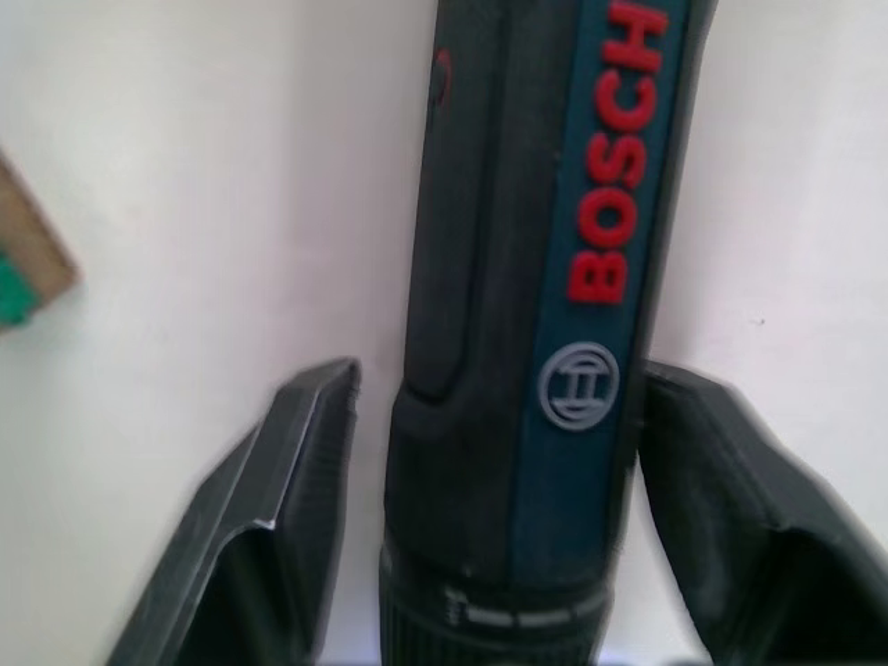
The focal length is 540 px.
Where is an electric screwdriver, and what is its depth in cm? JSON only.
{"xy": [559, 97], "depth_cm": 6.3}
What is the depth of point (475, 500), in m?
0.075
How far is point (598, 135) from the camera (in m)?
0.064
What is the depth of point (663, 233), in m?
0.074
